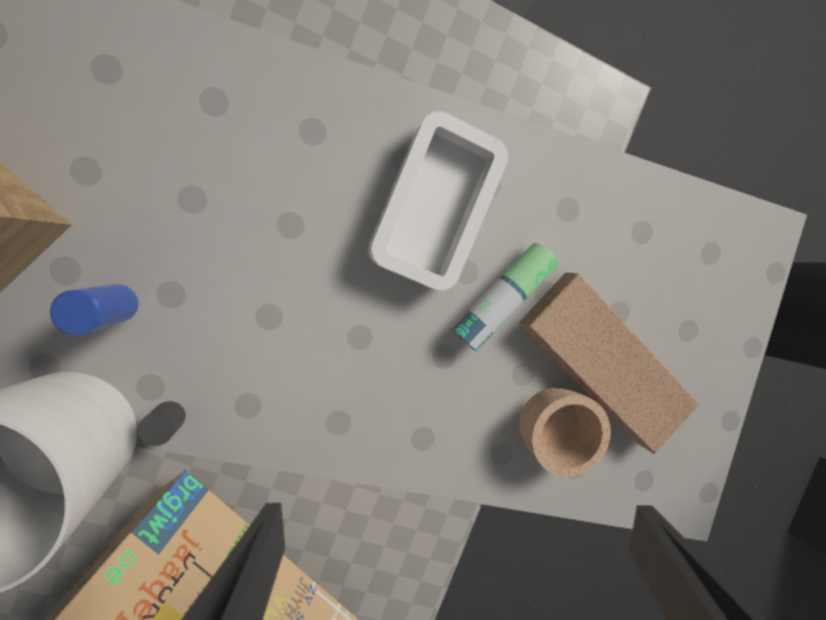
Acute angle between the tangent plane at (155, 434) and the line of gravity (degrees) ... 90
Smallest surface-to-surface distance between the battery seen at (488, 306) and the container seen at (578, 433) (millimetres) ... 46
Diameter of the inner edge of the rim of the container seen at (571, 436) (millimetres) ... 36
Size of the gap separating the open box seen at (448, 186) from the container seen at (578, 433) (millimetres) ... 83
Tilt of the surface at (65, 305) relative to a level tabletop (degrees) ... 0
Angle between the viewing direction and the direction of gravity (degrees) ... 12
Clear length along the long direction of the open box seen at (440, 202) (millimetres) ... 67
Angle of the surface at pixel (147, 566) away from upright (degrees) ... 32
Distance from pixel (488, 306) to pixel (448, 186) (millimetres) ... 66
